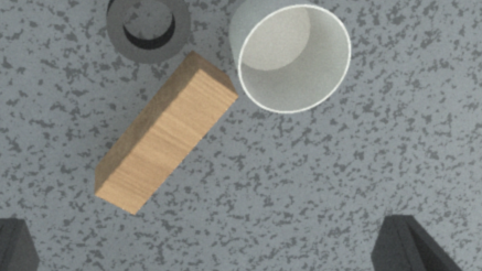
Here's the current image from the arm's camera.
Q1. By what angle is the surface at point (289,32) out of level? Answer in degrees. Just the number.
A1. 0

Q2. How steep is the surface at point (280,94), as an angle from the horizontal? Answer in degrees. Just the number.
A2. 84

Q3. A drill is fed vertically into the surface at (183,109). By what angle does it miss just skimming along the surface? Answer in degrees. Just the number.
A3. 90

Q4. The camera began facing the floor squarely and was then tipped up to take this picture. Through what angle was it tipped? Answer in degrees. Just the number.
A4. 34

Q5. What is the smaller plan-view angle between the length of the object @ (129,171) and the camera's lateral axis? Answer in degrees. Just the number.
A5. 48

